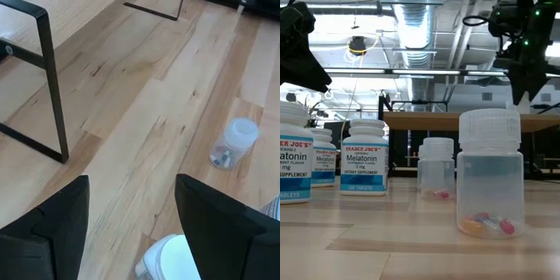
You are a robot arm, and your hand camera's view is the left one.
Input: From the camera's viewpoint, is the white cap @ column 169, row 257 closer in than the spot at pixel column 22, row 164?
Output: yes
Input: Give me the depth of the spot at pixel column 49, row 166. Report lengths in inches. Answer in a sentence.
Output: In this image, the depth of the spot at pixel column 49, row 166 is roughly 11.5 in.
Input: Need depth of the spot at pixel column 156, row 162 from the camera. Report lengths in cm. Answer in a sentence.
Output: The estimated depth of the spot at pixel column 156, row 162 from the camera is 32.0 cm.
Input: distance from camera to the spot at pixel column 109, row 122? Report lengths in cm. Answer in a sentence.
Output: The spot at pixel column 109, row 122 has a depth from the camera of 34.8 cm.
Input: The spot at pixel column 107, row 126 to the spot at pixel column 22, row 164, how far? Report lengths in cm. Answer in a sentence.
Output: The distance separating the spot at pixel column 107, row 126 and the spot at pixel column 22, row 164 is roughly 12.2 cm.
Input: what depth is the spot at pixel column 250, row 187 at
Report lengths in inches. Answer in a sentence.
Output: In this image, the depth of the spot at pixel column 250, row 187 is roughly 12.6 in.
